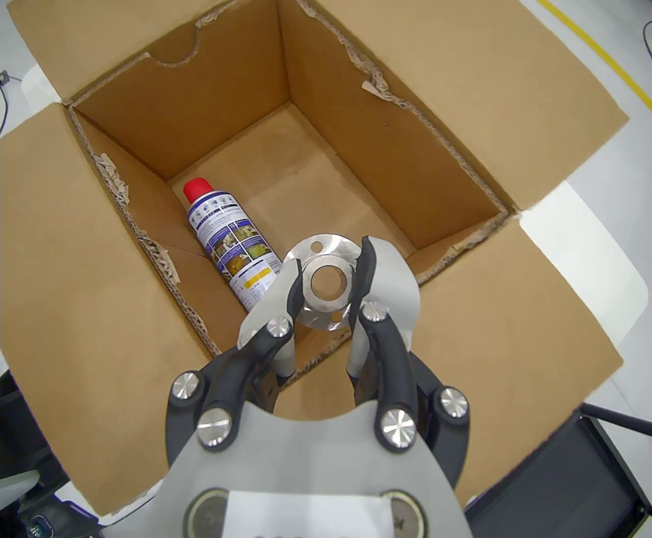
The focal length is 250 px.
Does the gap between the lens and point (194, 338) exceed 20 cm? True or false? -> false
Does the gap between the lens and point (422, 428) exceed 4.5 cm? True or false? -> true
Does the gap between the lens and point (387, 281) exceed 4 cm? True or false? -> true
